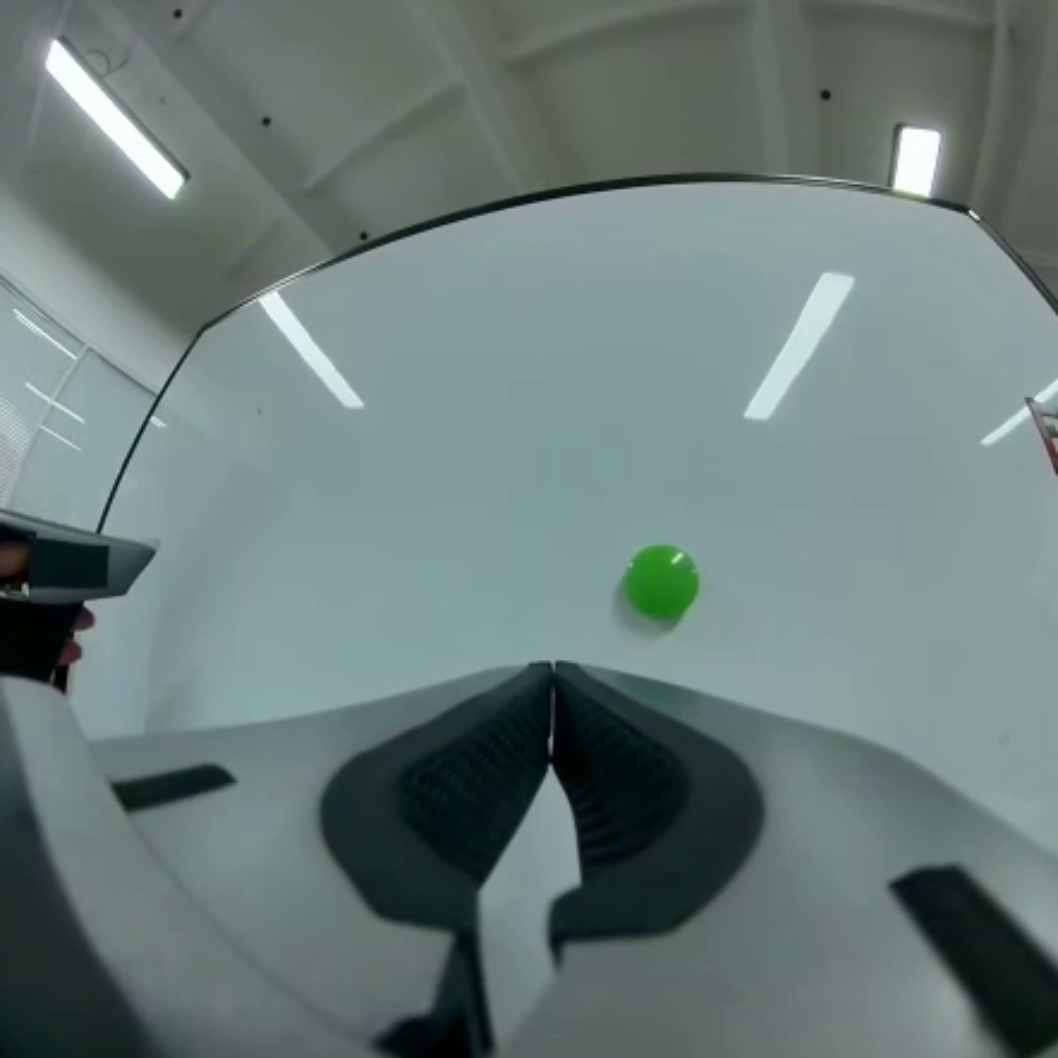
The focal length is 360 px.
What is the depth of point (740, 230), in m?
0.247
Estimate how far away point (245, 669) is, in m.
0.170
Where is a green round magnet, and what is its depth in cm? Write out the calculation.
Location: (664, 582)
Edge pixels: (645, 616), (678, 549)
Size in pixels = √((678 - 645)² + (616 - 549)²) = 75 px
Actual size ≈ 3.1 cm
Depth = focal length × actual size / size in pixels = 360 × 3.1 / 75 = 14.9 cm
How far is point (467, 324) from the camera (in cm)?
25.7
